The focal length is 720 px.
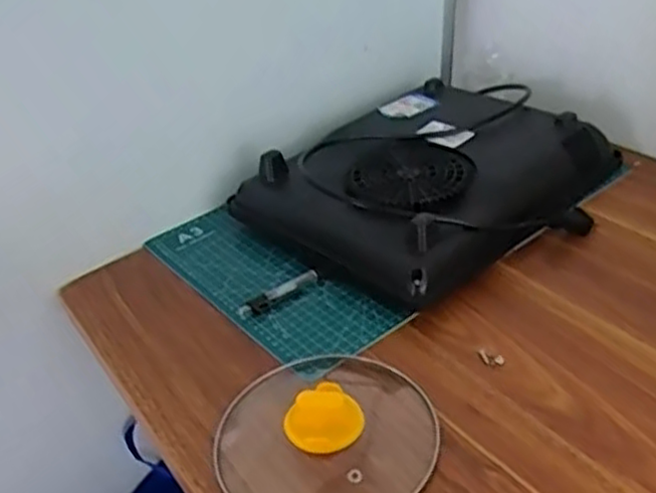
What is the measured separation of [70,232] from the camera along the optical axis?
2.466 ft

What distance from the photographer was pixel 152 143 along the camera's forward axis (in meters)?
0.716

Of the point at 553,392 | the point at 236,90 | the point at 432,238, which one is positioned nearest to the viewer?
the point at 553,392

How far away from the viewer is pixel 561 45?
0.867 metres

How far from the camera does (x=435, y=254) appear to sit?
62.5 centimetres

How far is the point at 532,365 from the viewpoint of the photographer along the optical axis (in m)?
0.559

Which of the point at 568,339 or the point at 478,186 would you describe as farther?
the point at 478,186

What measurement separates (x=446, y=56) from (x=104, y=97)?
0.523m

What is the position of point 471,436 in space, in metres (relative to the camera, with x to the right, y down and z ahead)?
(0.101, 0.133, 0.509)

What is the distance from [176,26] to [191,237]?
0.241 metres

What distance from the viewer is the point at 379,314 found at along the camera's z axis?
0.636 meters

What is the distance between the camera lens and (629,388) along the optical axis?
0.531 metres

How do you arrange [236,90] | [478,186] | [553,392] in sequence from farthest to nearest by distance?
[236,90], [478,186], [553,392]

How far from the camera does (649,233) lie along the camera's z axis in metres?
0.688

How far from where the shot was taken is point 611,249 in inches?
26.67

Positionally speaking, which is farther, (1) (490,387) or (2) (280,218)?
(2) (280,218)

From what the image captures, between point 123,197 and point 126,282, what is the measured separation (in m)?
0.099

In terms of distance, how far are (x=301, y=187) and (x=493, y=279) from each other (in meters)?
0.215

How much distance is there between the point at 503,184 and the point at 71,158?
400 millimetres

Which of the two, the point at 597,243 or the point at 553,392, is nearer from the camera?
the point at 553,392

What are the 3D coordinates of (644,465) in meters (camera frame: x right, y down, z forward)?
(0.208, 0.143, 0.475)

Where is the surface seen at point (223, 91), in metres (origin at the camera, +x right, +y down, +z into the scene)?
(-0.109, -0.162, 0.756)

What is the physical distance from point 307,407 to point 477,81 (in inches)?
24.33
